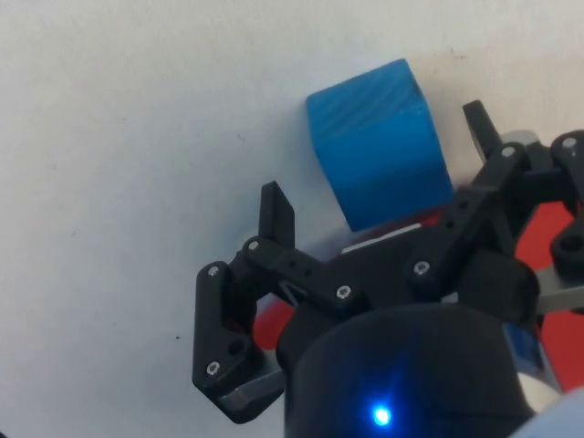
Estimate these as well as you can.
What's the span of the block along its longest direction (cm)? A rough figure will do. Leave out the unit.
7

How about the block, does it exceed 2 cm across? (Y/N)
Y

